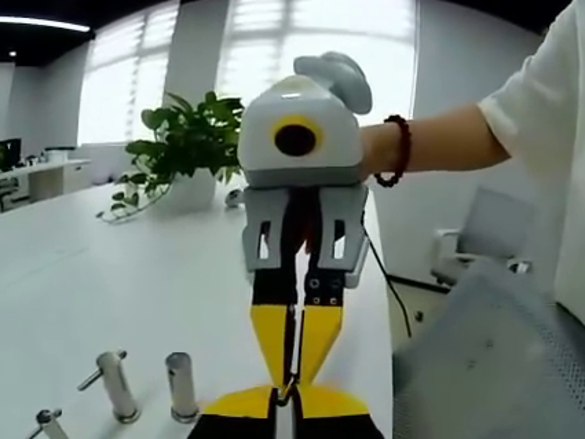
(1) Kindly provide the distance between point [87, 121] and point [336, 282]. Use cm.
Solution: 452.4 cm
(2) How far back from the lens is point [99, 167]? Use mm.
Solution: 3228 mm
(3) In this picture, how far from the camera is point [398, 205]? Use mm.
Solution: 2269 mm
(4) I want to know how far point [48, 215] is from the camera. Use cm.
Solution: 66.1 cm
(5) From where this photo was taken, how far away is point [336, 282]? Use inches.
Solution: 6.2 in
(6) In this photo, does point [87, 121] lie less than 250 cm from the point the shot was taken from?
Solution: no
